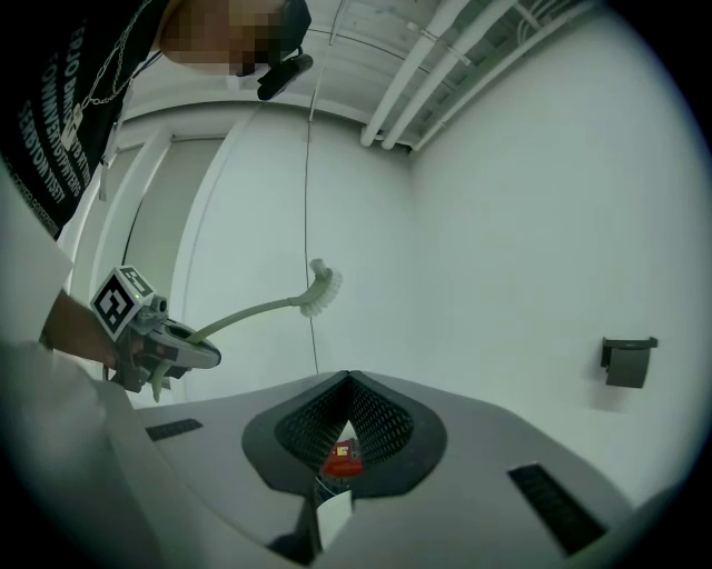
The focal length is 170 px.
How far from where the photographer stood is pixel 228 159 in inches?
31.59

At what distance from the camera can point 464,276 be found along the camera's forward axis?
0.836 meters

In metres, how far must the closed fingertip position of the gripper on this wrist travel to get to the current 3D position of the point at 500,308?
0.858

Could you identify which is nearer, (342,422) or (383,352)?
(342,422)

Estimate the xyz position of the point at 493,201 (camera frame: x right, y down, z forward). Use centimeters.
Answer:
(71.2, -43.7, 66.4)

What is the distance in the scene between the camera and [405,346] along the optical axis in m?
1.070

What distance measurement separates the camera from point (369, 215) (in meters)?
1.098

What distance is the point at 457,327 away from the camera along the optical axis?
843 millimetres

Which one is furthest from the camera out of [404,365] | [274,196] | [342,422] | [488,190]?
[404,365]

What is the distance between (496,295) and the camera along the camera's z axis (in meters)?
0.653

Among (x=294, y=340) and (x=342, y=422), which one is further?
(x=294, y=340)

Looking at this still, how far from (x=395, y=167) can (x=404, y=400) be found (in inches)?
64.53

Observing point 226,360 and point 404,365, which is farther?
point 404,365

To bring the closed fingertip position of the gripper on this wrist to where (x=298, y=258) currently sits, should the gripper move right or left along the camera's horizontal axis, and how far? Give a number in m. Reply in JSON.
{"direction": "left", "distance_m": 0.306}

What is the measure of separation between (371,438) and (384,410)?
0.025m

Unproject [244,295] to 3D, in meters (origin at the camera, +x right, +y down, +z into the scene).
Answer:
(-0.575, 0.044, 0.782)

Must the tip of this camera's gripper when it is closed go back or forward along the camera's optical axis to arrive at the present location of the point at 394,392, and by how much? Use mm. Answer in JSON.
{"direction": "back", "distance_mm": 32}

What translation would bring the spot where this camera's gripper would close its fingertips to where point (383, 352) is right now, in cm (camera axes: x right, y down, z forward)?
(18.6, 36.6, 90.3)

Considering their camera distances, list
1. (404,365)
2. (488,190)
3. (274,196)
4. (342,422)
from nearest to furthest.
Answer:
(342,422), (488,190), (274,196), (404,365)

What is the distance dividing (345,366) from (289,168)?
1306 millimetres

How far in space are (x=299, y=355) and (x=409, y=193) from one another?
4.698ft

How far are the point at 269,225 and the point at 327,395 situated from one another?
100.2cm

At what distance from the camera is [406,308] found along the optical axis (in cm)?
110.6

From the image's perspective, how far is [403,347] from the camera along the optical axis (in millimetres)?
1064

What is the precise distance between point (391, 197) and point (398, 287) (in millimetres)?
697

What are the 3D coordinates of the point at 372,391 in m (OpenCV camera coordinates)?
(0.009, 0.055, 0.079)

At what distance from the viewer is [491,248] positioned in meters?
0.691
